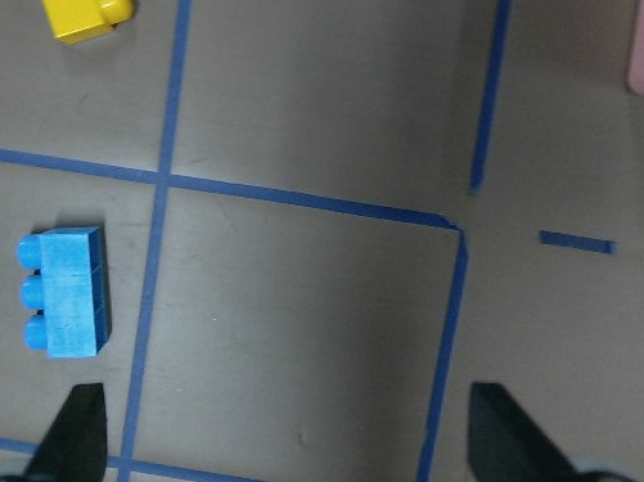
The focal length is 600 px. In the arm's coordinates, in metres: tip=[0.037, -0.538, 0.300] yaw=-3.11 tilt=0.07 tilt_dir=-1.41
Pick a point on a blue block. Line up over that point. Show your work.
Blue block: pixel (68, 327)
Going straight down, the gripper lands at: (267, 233)
Gap right in the image ≈ -0.150 m
Gap up in the image ≈ -0.063 m
Image right, in the arm's axes = (cos(yaw), sin(yaw)) = (cos(-3.11), sin(-3.11)) = (-1.000, -0.032)
Image up, in the arm's axes = (-sin(yaw), cos(yaw)) = (0.032, -1.000)
Move = gap right × image right + gap up × image up = -0.150 × (-1.000, -0.032) + (-0.063) × (0.032, -1.000) = (0.148, 0.068) m
New position = tip + move = (0.037, -0.538) + (0.148, 0.068) = (0.185, -0.470) m
Distance to move = √(0.148² + 0.068²) = 0.163 m
Lined up before moving (within 0.02 m)? 0.163 ≥ 0.02, so no
